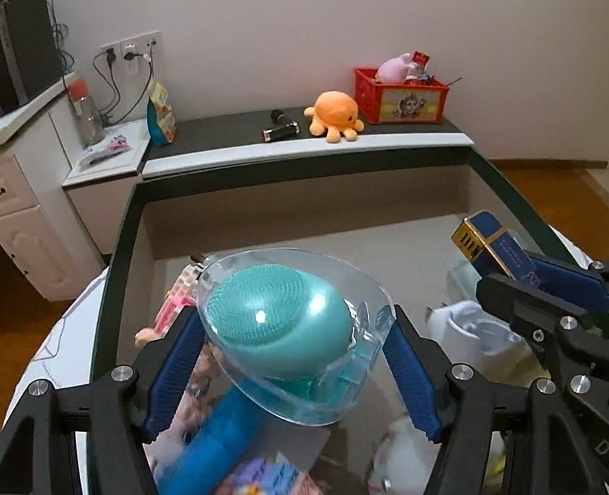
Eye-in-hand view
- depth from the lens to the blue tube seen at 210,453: 9 centimeters
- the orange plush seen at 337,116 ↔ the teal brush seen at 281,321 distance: 94 centimeters
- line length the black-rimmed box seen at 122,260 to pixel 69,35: 122 centimeters
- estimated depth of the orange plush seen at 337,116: 92 centimeters
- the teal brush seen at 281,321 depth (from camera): 9 centimeters
